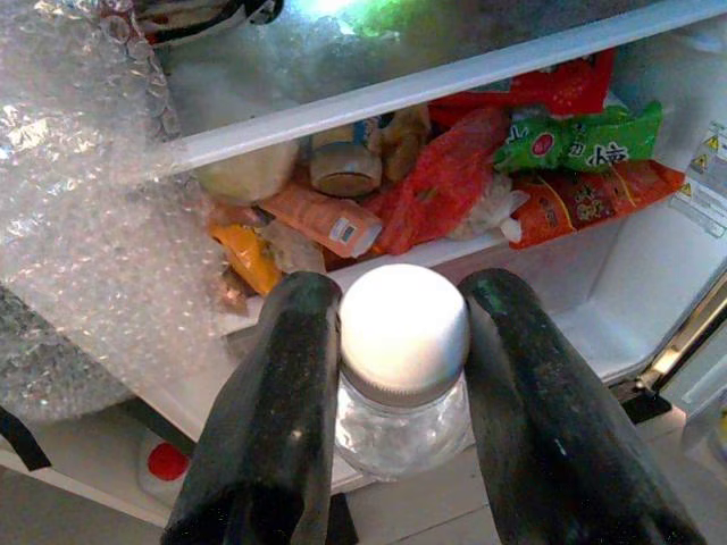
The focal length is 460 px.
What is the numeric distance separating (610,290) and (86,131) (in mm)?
711

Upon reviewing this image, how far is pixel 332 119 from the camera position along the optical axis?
35.8cm

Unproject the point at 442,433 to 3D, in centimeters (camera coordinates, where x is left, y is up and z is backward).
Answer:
(-1.7, -3.8, -10.9)

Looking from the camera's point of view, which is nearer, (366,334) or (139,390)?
(366,334)

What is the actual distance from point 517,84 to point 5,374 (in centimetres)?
47.5

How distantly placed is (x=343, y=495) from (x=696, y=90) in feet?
2.244

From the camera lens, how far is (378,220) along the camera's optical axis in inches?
20.46

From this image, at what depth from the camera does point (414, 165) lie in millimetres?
510

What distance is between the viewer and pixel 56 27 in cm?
16.8

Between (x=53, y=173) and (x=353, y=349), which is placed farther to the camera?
(x=53, y=173)

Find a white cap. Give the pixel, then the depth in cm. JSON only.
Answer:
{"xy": [403, 318], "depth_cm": 8.4}

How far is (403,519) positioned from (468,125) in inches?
22.35

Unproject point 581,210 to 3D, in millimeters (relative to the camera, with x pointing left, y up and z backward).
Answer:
(-236, 69, -520)

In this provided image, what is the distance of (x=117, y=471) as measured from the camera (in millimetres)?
516

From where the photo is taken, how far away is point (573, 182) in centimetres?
52.3

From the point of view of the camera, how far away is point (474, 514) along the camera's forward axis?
68.6 cm

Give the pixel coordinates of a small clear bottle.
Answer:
[399,392]

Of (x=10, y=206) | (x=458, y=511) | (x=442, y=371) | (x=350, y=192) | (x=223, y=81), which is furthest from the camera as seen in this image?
(x=458, y=511)

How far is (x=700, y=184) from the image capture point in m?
0.504
